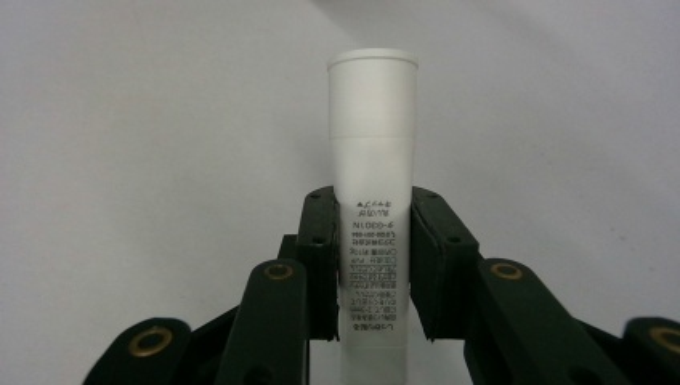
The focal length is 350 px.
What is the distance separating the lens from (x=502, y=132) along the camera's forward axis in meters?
0.158

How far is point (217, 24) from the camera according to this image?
184 mm

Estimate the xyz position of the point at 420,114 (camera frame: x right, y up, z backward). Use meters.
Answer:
(0.038, 0.036, -0.163)

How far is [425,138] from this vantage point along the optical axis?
0.160 metres

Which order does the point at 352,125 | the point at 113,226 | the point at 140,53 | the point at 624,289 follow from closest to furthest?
the point at 352,125 → the point at 624,289 → the point at 113,226 → the point at 140,53

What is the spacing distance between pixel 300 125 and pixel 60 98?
0.128 metres

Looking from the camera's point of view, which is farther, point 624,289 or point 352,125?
point 624,289

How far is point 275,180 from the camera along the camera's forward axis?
160 millimetres

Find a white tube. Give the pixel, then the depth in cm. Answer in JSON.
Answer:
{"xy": [372, 161], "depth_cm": 8.0}

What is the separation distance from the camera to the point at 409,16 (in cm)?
17.7

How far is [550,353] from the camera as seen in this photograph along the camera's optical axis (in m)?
0.046

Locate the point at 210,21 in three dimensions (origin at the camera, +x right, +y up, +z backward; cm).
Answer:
(-6.8, 9.1, -18.5)

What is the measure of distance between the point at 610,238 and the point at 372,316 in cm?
12.2

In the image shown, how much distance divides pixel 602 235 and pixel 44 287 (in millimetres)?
243

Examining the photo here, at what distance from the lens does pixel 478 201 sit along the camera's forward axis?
15.1 centimetres

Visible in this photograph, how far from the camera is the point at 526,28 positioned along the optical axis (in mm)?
171

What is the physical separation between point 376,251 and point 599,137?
0.446 feet
